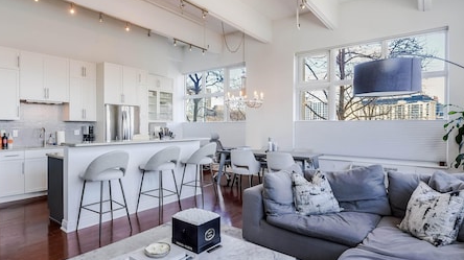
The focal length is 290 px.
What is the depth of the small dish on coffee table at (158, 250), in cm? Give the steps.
Endpoints: (143, 250), (170, 250)
True size: about 17.7 cm
Size in the image = 170 - 143 = 27 px
Depth = focal length * true size / size in the image = 290 * 17.7 / 27 = 190.1 cm
